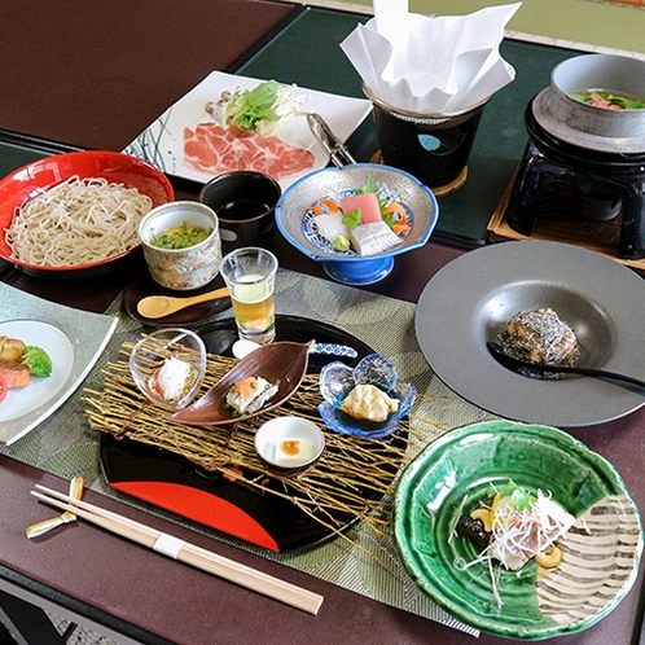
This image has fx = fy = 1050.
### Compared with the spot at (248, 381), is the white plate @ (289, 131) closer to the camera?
No

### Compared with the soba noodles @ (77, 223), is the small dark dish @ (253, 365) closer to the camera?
Yes

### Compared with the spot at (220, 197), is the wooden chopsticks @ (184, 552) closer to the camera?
Yes

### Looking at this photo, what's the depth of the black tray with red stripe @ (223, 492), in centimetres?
The depth is 82.6 cm.

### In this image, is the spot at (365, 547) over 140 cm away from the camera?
No

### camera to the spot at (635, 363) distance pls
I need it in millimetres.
Somewhere near 865 mm.

